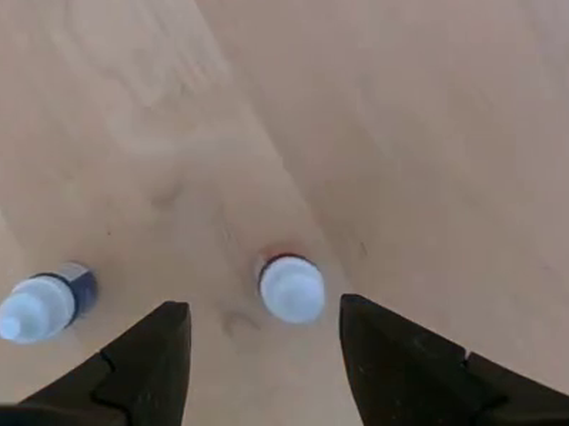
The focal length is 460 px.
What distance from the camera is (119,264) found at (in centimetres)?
15.0

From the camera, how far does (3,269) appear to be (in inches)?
5.73

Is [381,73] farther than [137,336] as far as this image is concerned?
Yes

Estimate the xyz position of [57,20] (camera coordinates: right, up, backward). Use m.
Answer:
(-0.074, 0.063, -0.144)

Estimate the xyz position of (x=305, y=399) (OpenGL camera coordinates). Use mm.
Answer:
(7, -65, -160)

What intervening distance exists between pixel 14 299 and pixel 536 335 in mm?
167

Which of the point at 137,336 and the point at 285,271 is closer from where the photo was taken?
the point at 137,336

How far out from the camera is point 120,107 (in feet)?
0.48

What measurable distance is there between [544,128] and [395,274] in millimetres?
67

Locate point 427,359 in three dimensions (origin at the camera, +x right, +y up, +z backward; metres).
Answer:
(0.022, -0.023, -0.074)

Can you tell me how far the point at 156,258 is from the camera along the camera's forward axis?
0.15 m

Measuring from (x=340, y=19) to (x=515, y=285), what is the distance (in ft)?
0.35

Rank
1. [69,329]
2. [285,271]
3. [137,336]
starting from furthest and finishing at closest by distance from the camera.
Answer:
[69,329] > [285,271] > [137,336]

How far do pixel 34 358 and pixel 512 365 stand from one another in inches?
6.53

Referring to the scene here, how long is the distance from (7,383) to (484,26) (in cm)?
20.1

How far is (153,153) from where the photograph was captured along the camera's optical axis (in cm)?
15.0

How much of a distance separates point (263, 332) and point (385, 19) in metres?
0.11

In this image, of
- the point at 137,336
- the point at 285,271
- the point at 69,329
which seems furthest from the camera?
the point at 69,329

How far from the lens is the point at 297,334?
0.16 m

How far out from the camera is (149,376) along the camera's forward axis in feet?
0.21

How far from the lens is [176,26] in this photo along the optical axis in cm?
14.8

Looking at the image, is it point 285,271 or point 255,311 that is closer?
point 285,271

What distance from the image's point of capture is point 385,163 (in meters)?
0.16
